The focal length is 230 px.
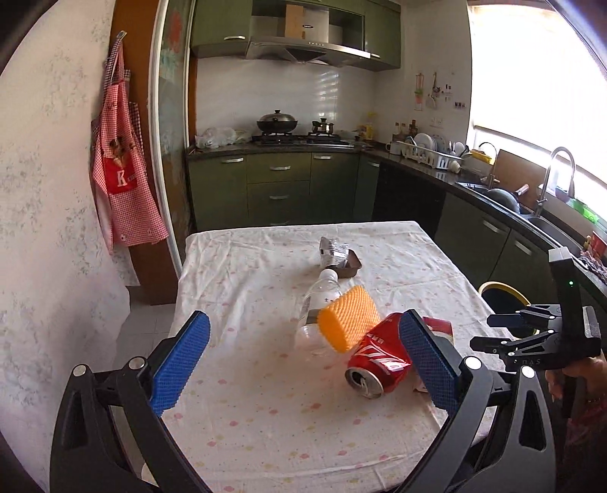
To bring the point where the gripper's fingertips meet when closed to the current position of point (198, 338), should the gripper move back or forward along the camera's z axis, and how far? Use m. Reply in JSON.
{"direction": "back", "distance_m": 0.034}

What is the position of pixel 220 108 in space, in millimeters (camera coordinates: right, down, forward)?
(-681, -1198, 1635)

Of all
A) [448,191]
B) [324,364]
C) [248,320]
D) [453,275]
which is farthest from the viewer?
[448,191]

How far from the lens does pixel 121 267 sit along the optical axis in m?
0.981

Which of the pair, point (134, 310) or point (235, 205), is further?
point (235, 205)

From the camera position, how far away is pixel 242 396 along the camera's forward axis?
0.772ft

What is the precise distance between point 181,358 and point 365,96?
2.511 meters

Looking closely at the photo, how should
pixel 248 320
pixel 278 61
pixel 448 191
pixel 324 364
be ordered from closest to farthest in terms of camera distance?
pixel 324 364 → pixel 248 320 → pixel 448 191 → pixel 278 61

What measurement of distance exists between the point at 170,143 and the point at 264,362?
3.989 feet

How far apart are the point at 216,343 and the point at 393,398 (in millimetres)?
253

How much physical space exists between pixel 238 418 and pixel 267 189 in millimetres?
1550

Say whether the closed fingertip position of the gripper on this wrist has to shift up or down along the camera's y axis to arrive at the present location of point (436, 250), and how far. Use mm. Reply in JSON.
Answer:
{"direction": "up", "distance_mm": 32}

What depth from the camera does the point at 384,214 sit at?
4.963 feet

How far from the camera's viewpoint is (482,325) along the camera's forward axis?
1.054 ft

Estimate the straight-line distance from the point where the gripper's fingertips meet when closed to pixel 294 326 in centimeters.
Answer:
22.3

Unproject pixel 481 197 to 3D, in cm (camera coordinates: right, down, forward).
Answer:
(81.8, -23.9, 80.5)

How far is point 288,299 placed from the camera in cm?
38.9

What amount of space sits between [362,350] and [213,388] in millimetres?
189

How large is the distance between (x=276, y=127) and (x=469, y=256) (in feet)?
4.965

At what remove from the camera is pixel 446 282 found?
1.420 feet

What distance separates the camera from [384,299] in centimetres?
39.4

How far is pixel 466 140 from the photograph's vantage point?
1.206 metres

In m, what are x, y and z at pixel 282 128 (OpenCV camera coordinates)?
(-0.139, -0.916, 1.596)

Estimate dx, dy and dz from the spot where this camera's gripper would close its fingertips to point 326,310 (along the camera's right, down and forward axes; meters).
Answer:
(0.028, 0.030, 0.114)

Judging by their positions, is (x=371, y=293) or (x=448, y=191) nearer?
(x=371, y=293)

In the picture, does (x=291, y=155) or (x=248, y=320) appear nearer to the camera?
(x=248, y=320)

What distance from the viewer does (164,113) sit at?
87.0 cm
